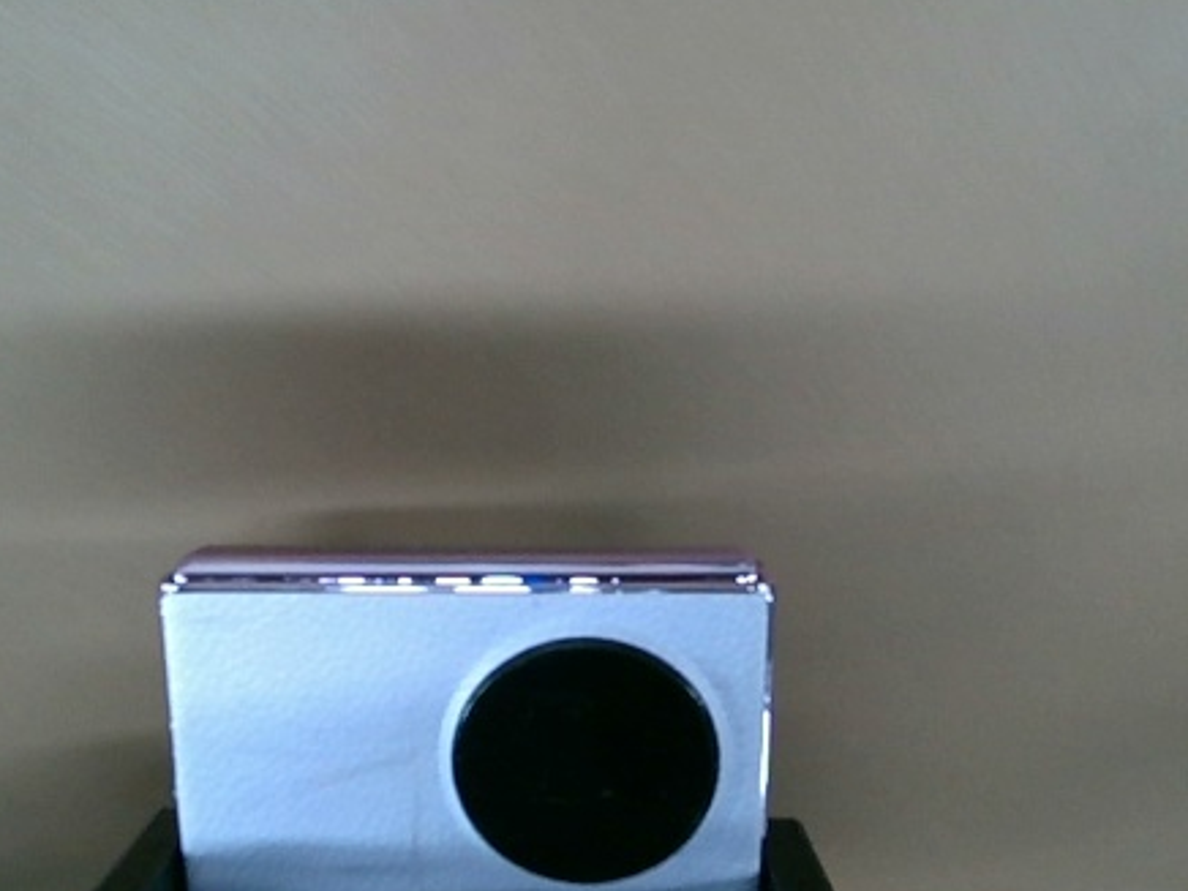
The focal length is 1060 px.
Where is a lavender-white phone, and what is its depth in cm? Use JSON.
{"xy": [472, 745], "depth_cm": 12.5}
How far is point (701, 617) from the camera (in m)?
0.124
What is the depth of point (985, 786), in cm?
22.9
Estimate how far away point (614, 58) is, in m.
0.179
